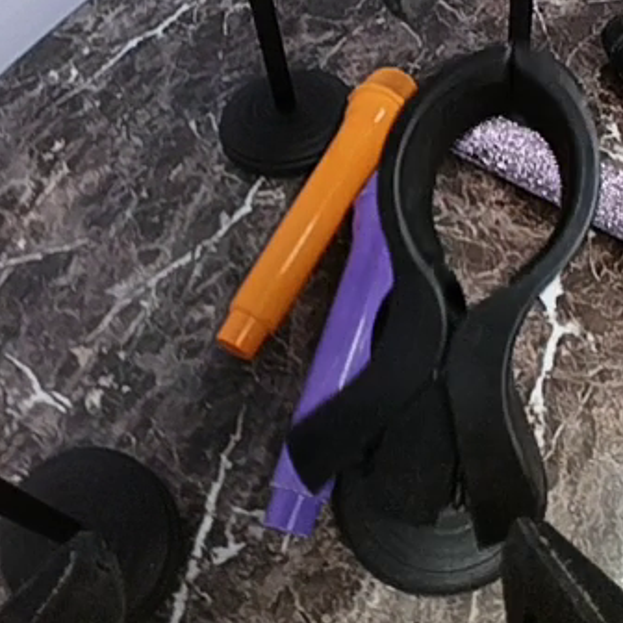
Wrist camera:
is the robot's hand on the left or right of the purple microphone at (342, 353) in this shot?
1) left
2) right
Answer: 1
Moving the gripper left: does that take it toward the orange microphone at (284, 267)?
1) Yes
2) No
Answer: 1
Does a forward move of 5 inches take the gripper's fingertips past the orange microphone at (284, 267)?
1) No
2) Yes
Answer: 1
